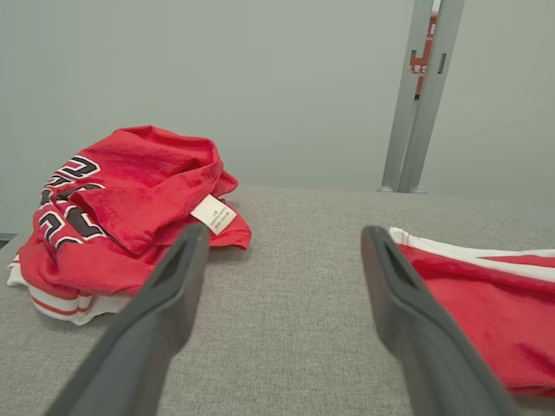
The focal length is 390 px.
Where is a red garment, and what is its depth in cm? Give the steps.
Location: (124, 192)
Edge pixels: (32, 297), (186, 137)
Size in the image = sqrt((186 - 32)^2 + (297 - 137)^2) = 222 px
True size ≈ 18.9 cm
Distance = focal length * true size / size in the image = 390 * 18.9 / 222 = 33.2 cm
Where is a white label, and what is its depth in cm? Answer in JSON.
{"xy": [211, 212], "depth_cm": 33.0}
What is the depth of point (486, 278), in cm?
28.0
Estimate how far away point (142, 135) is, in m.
0.37
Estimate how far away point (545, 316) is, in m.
0.26
